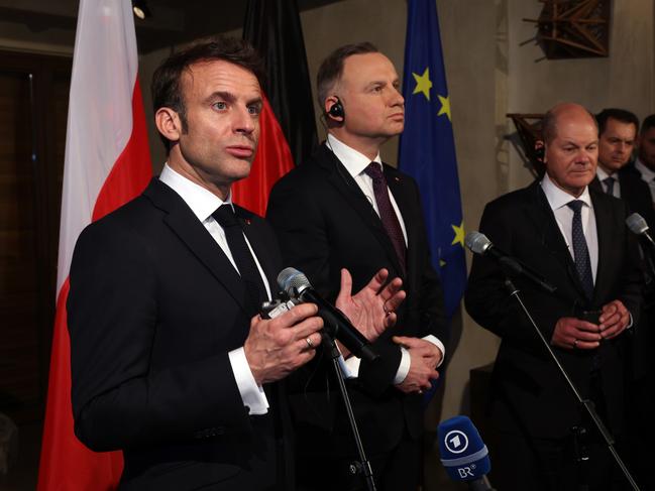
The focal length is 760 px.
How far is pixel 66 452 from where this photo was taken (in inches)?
92.8

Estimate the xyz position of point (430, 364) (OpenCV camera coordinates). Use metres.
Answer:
(0.30, 0.35, 2.21)

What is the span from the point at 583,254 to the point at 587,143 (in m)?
0.41

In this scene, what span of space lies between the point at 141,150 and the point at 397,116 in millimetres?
872

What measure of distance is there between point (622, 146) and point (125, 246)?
3172mm

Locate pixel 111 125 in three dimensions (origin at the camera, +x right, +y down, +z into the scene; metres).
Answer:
(-0.71, -0.39, 2.51)

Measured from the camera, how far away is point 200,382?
1.36m

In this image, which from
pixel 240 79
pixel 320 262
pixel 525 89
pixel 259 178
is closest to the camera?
pixel 240 79

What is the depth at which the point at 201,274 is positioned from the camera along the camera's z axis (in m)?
1.47

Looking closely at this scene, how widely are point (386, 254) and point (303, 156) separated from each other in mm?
1395

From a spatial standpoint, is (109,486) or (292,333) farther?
(109,486)

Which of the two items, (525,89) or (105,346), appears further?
(525,89)

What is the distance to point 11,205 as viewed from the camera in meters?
5.73

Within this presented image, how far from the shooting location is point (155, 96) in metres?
1.68

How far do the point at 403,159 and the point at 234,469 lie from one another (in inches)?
94.5

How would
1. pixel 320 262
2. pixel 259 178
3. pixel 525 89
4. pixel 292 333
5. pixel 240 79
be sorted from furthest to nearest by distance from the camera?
pixel 525 89 > pixel 259 178 > pixel 320 262 > pixel 240 79 > pixel 292 333

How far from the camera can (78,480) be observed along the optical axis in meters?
2.35

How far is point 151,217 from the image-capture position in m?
1.50

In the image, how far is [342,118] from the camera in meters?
2.46

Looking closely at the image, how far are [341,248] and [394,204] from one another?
0.30 meters

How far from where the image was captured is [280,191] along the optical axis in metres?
2.42

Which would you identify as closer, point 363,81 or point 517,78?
point 363,81

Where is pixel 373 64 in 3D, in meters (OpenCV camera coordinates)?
(0.15, -0.59, 2.48)
